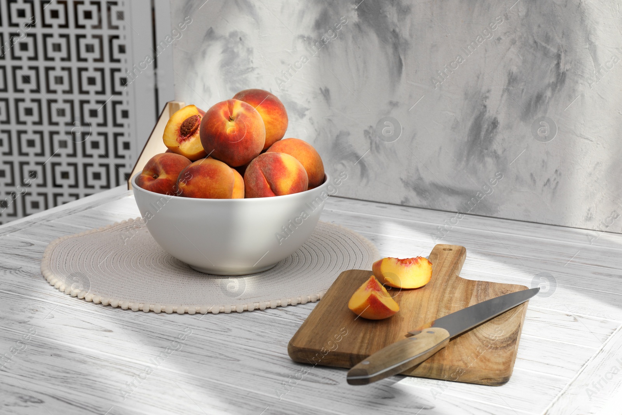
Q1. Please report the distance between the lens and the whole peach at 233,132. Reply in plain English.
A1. Judging by eye, the whole peach at 233,132 is 99.2 cm from the camera.

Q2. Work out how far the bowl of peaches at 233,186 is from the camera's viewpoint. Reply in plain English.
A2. Along the camera's viewing axis, the bowl of peaches at 233,186 is 99.5 cm out.

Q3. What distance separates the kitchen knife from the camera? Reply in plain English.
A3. The depth of the kitchen knife is 84.8 cm.

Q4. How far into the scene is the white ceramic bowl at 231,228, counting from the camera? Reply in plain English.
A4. The camera's distance to the white ceramic bowl at 231,228 comes out to 99.5 cm.

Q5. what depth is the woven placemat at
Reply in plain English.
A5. Judging by eye, the woven placemat is 103.7 cm from the camera.

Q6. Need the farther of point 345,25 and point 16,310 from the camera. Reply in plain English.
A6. Out of point 345,25 and point 16,310, the one further from the camera is point 345,25.

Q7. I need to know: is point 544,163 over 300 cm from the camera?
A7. no

